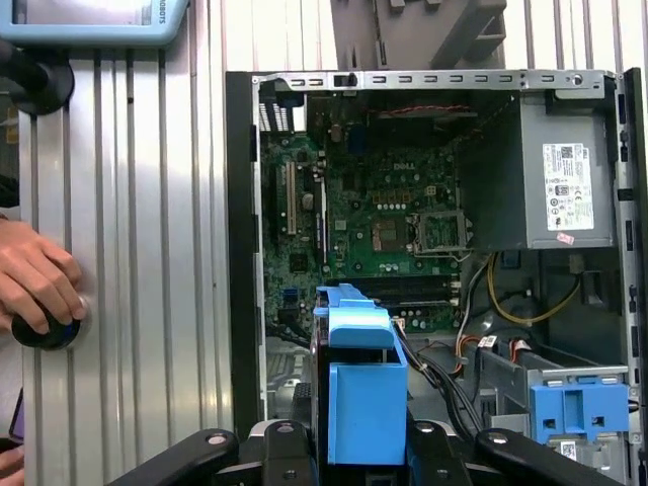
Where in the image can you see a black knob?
[50,338]

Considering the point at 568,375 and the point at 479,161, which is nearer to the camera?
the point at 568,375

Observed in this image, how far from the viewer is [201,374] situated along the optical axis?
49.6cm

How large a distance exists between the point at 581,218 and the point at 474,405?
0.215 meters

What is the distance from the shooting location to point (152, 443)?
1.596 feet

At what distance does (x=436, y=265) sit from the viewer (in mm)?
491

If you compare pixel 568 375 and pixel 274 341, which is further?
pixel 274 341

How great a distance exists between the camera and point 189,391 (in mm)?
493

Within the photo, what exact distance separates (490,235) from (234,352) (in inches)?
11.23

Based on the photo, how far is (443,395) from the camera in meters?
0.417

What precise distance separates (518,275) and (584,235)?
0.519ft

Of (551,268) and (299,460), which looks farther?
(551,268)

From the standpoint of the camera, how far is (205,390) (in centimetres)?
49.5

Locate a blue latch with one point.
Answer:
(577, 406)

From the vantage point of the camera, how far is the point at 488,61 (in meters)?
0.518

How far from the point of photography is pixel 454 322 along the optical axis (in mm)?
489

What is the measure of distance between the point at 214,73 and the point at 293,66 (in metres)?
0.101

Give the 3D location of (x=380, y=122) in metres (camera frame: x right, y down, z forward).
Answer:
(0.053, -0.114, 0.364)

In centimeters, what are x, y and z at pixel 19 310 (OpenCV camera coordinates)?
(-31.7, 6.6, 41.7)
